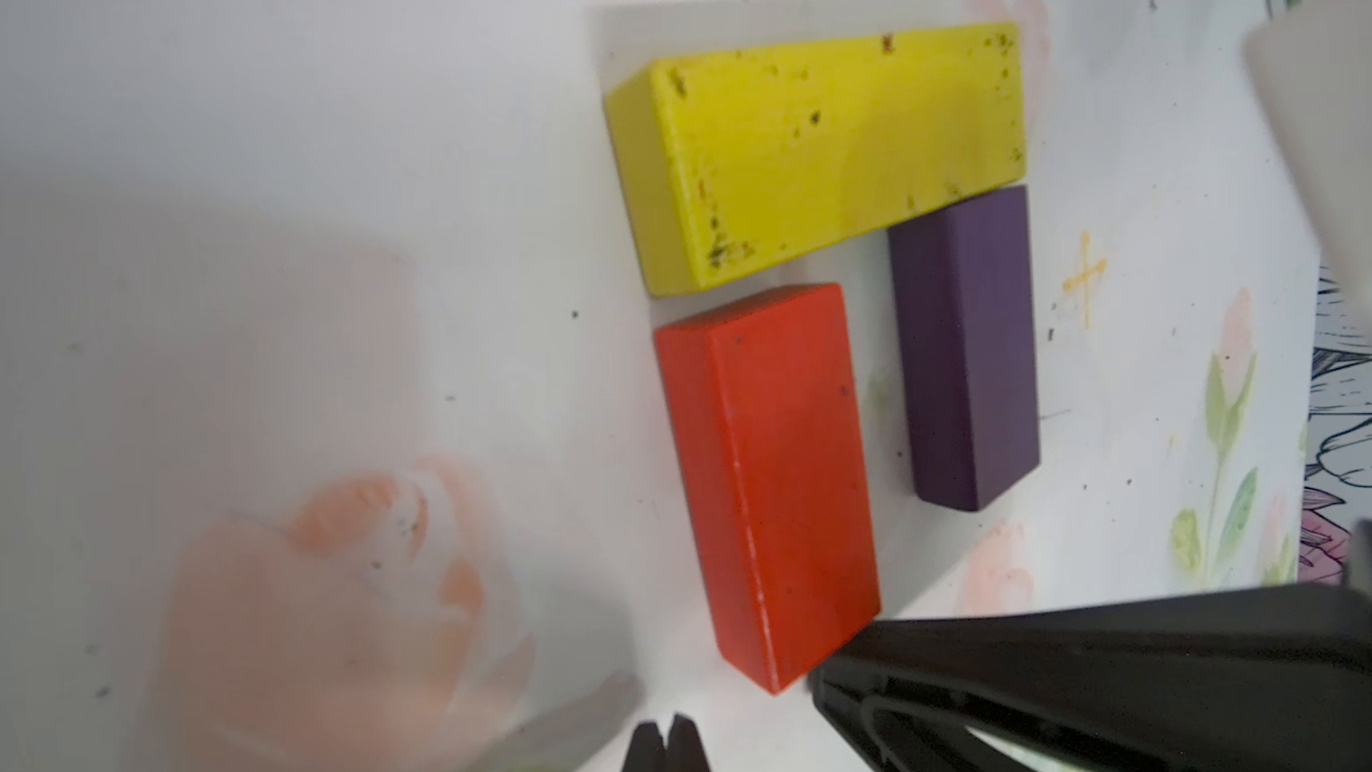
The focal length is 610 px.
[request] Can you estimate how long the purple block at (963, 349) is (millimetres)? Just the number.
[reply] 60
[request] Which one is closer to the lens, the red block at (770, 482) or the purple block at (963, 349), in this image?
[reply] red block
[request] For this image, determine the depth of the yellow block at (828, 153). Measure in millimetres. Just the number.
[reply] 96
